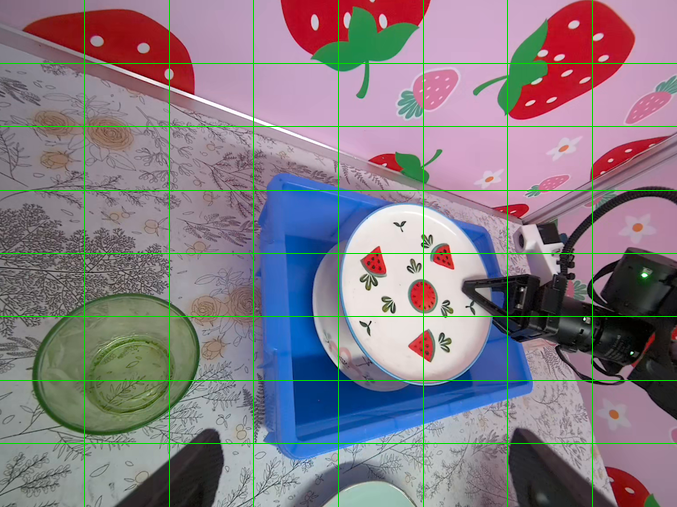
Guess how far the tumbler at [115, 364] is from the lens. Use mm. 260 millimetres.
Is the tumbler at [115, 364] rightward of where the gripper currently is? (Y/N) N.
